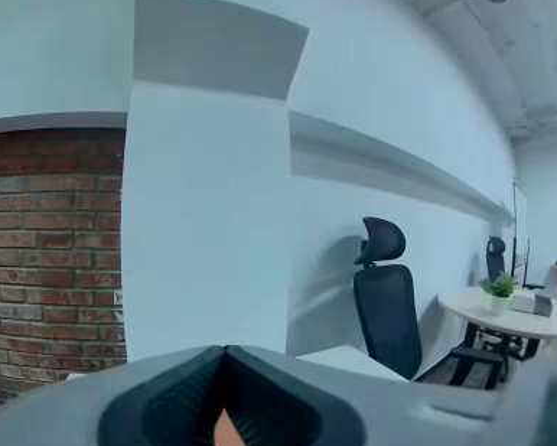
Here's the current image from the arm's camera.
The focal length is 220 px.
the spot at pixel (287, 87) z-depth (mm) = 558
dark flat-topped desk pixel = not in view
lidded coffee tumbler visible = no
